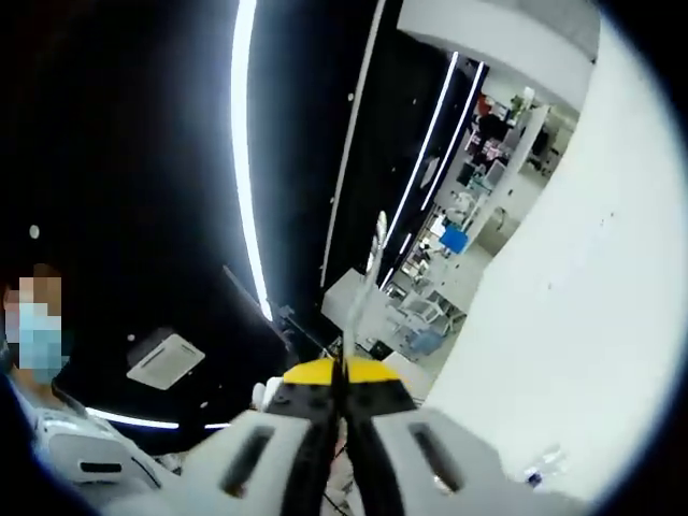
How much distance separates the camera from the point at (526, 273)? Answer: In camera coordinates, the point at (526, 273) has a depth of 501 millimeters.
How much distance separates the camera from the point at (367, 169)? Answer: In camera coordinates, the point at (367, 169) has a depth of 3454 millimeters.
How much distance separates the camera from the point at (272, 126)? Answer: In camera coordinates, the point at (272, 126) has a depth of 1819 millimeters.
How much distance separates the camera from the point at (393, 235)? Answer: In camera coordinates, the point at (393, 235) has a depth of 5681 millimeters.
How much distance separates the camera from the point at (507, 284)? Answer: In camera coordinates, the point at (507, 284) has a depth of 605 millimeters.
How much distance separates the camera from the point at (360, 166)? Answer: In camera coordinates, the point at (360, 166) has a depth of 3281 millimeters.
